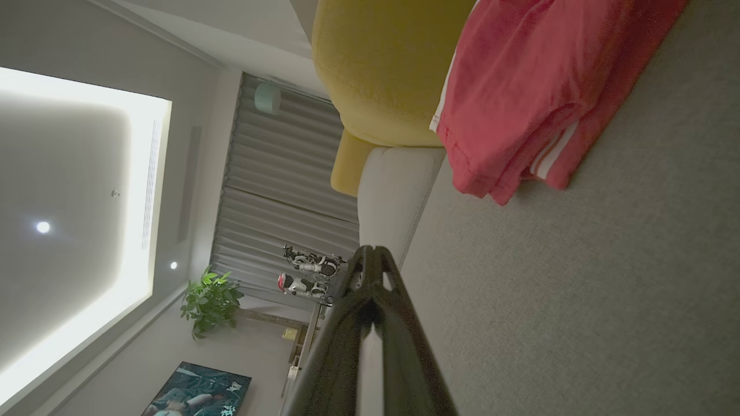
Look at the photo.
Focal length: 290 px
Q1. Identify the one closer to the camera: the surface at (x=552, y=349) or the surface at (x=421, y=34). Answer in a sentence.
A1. The surface at (x=552, y=349) and the surface at (x=421, y=34) differ in depth, and the closer of them is the surface at (x=552, y=349).

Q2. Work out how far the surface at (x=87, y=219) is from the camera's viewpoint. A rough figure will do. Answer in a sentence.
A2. In this image, the depth of the surface at (x=87, y=219) is roughly 2239 mm.

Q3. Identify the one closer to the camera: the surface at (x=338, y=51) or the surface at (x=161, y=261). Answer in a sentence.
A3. The surface at (x=338, y=51) and the surface at (x=161, y=261) differ in depth, and the closer of them is the surface at (x=338, y=51).

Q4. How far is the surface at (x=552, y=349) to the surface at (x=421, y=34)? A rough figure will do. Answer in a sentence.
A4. The Euclidean distance from the surface at (x=552, y=349) to the surface at (x=421, y=34) measures 559 mm.

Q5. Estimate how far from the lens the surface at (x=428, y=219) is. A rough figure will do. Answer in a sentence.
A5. From the lens, the surface at (x=428, y=219) is about 445 mm away.

